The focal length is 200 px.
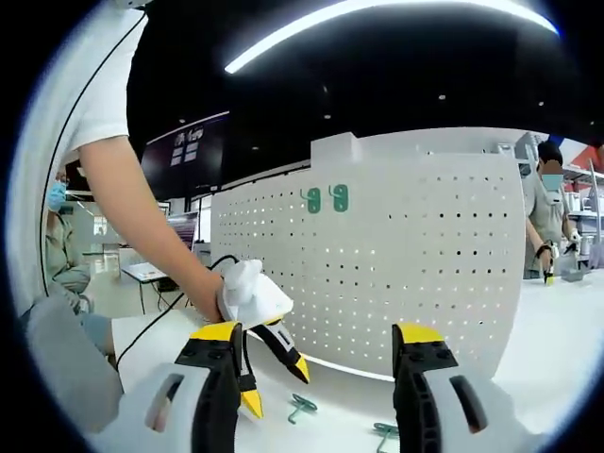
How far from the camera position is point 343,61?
1630mm

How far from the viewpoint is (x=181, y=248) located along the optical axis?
213mm

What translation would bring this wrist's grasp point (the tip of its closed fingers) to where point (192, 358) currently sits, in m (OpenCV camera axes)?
(-0.063, -0.001, -0.067)

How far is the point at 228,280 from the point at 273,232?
0.211 m

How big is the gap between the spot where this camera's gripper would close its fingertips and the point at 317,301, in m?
0.224

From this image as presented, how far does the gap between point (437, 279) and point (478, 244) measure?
0.079 meters

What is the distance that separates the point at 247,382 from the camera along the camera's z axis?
183 mm

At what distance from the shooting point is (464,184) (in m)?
0.215

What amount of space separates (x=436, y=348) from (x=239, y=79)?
112.14 inches

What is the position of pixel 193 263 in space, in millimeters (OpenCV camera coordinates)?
(-156, 42, 224)

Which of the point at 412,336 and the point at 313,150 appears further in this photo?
the point at 313,150

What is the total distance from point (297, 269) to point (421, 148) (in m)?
2.762

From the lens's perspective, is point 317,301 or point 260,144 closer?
point 317,301

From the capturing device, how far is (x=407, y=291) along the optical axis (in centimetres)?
26.0

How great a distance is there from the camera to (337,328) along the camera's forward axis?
31.9cm

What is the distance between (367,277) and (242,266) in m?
0.187

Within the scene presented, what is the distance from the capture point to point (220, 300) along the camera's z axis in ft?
0.693

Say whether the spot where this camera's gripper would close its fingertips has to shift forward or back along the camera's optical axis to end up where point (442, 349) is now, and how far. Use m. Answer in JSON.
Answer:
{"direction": "back", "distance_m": 0.069}

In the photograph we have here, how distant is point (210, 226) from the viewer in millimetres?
544

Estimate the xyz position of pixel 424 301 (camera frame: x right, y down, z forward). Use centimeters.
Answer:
(16.0, 10.1, 24.5)

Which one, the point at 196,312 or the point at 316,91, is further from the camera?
the point at 316,91

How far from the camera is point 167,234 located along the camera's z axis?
0.193 m

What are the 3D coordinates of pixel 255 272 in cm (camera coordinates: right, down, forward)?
(-6.3, 4.3, 20.5)

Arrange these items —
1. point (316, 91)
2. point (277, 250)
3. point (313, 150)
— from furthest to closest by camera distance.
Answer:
1. point (313, 150)
2. point (316, 91)
3. point (277, 250)

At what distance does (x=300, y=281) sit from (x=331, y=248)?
9.0cm

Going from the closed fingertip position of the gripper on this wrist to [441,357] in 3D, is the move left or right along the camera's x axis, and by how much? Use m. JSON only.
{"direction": "right", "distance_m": 0.038}

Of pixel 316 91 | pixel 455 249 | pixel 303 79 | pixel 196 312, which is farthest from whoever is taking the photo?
pixel 316 91
